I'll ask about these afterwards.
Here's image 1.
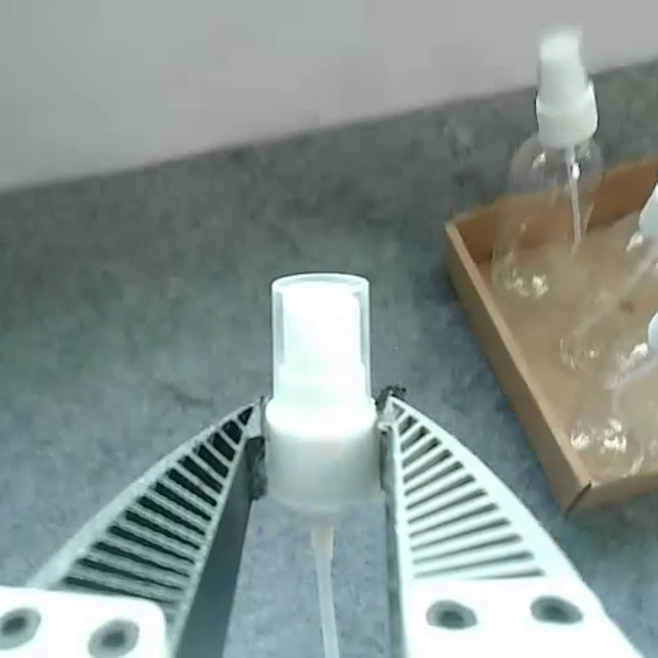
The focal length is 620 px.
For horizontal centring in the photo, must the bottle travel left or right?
left
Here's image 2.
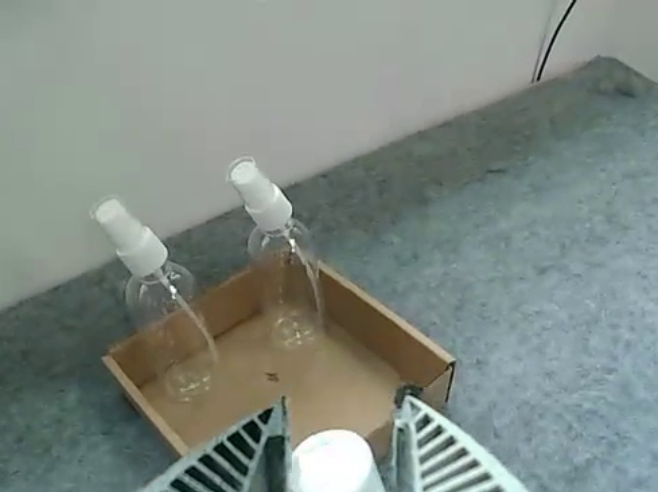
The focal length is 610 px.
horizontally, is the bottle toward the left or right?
left
